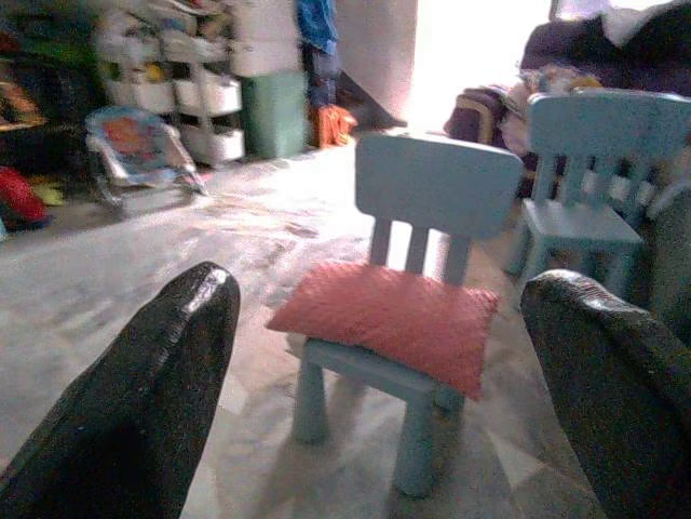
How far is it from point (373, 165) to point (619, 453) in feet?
3.229

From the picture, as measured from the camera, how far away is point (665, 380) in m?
0.063

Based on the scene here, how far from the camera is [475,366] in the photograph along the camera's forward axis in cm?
82.0

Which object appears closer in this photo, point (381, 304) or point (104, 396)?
point (104, 396)

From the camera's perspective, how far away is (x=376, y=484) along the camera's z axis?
975 millimetres

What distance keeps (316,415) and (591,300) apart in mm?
1027

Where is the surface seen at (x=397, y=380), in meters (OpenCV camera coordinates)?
(0.099, 0.238, 0.851)

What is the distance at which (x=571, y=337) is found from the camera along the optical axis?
85mm

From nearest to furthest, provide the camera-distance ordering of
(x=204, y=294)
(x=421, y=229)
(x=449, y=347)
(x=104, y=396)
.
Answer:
(x=104, y=396) → (x=204, y=294) → (x=449, y=347) → (x=421, y=229)

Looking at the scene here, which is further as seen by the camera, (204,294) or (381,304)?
(381,304)

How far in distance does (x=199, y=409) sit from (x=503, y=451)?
113.6 cm

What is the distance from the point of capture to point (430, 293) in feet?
3.072

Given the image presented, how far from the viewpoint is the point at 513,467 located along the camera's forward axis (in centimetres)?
101.7

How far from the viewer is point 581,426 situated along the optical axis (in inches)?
3.30

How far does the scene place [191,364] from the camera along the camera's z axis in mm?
76

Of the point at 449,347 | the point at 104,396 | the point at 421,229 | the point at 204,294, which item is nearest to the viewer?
the point at 104,396

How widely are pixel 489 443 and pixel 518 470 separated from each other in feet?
0.277

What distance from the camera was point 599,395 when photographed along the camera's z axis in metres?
0.077

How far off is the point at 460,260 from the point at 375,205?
0.773ft

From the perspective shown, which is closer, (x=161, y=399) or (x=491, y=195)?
(x=161, y=399)

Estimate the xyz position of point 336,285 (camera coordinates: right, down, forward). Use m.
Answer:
(-0.022, 0.066, 0.968)

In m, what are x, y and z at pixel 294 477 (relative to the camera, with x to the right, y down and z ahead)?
(-0.117, 0.495, 0.989)

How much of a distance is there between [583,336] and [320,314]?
845 millimetres
